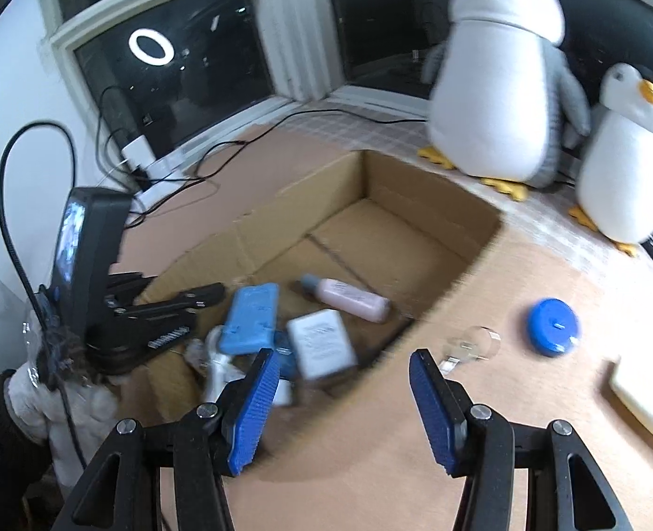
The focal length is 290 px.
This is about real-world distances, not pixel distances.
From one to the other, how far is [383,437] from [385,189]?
227 millimetres

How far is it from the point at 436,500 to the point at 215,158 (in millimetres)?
555

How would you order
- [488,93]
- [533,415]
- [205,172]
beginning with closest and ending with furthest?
1. [533,415]
2. [488,93]
3. [205,172]

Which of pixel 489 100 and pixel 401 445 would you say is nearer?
pixel 401 445

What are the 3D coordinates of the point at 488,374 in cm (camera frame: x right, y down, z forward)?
(11.7, 7.8, 17.6)

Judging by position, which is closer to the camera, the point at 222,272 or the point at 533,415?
the point at 533,415

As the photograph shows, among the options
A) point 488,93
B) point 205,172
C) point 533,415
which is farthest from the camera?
point 205,172

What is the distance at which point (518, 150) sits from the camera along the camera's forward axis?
0.24 m

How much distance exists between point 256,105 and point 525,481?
0.73m

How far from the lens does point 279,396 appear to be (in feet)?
0.58

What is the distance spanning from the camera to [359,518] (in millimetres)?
133

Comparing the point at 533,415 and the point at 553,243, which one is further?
the point at 553,243

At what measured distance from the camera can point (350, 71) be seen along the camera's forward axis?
20.77 inches

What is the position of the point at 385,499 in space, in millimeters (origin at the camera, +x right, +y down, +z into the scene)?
(35, 150, 138)

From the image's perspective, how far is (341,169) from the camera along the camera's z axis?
10.82 inches

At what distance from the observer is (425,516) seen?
4.91 inches

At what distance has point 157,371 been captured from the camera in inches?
6.45

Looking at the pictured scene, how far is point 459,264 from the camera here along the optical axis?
23.2 centimetres

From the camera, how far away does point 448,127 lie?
29.5 cm

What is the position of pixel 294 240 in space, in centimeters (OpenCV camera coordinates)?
(-3.2, -2.4, 28.7)

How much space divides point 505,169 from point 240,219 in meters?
0.28

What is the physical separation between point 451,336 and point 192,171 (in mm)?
478

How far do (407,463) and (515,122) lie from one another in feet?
1.06
